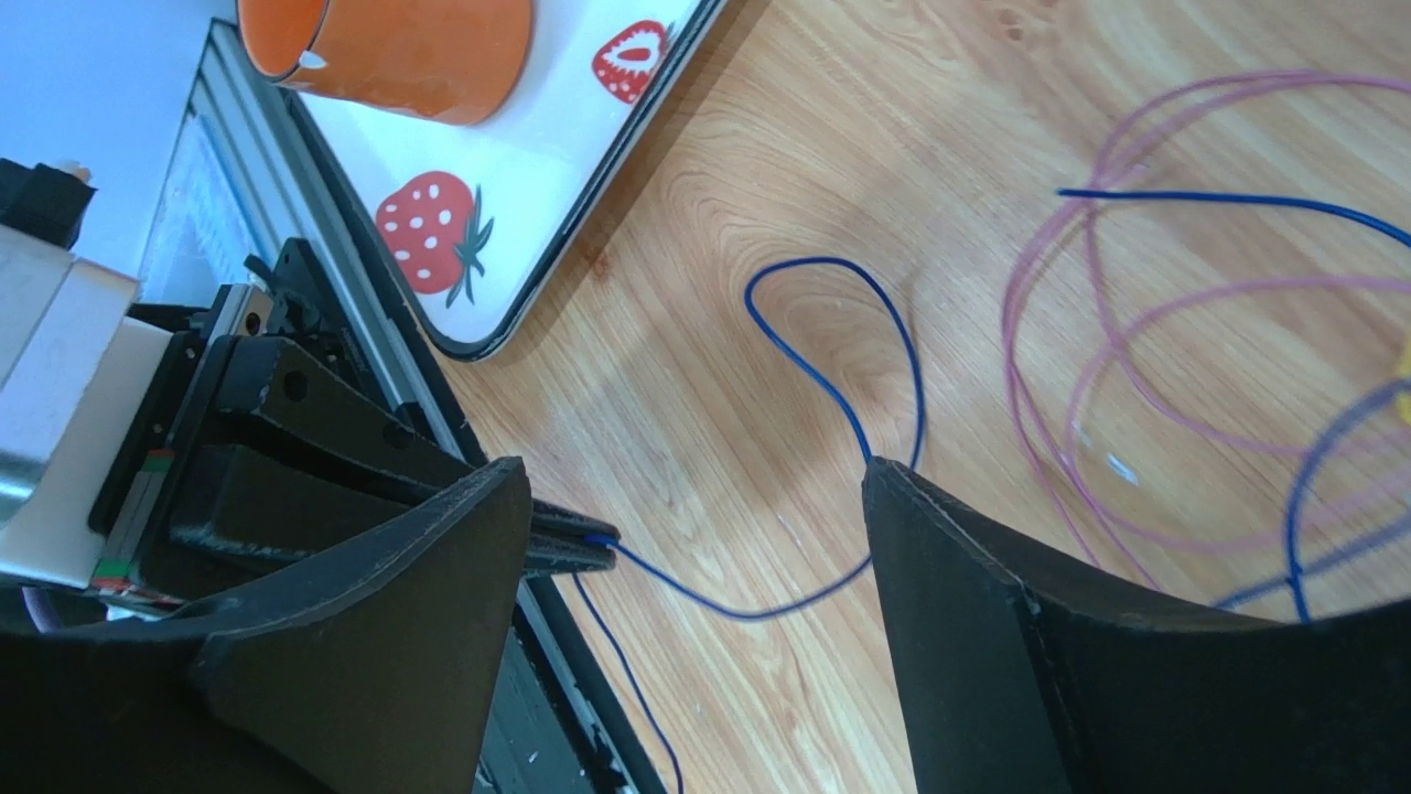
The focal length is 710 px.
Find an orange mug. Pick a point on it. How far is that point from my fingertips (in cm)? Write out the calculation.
Where the fingertips would meet: at (693, 476), depth ≈ 14.9 cm
Orange mug: at (419, 58), depth ≈ 27.4 cm
Ahead = object depth - fingertip depth = 27.4 - 14.9 = 12.5 cm
Right of the fingertips ≈ -10.7 cm
Down from the fingertips ≈ -14.7 cm
Distance = √(ahead² + right² + down²) = √(12.5² + (-10.7)² + (-14.7)²) = 22.1 cm
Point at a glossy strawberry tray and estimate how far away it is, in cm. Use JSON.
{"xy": [477, 194], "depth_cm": 33.2}
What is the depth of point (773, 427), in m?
0.245
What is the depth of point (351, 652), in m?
0.075
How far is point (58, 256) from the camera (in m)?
0.116
